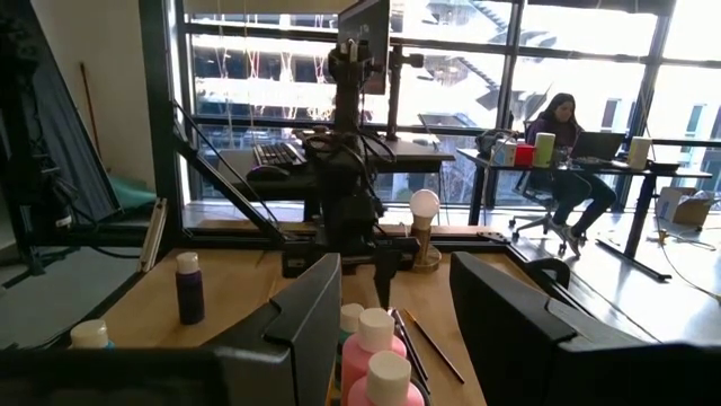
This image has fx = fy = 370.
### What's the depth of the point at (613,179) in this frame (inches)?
About 124.6 in.

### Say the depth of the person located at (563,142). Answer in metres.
About 2.626 m.

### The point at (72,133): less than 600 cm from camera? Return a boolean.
True

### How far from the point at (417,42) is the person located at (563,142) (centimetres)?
About 168.5 cm.

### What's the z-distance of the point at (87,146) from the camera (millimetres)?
About 2845 mm.

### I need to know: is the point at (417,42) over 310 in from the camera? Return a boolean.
False

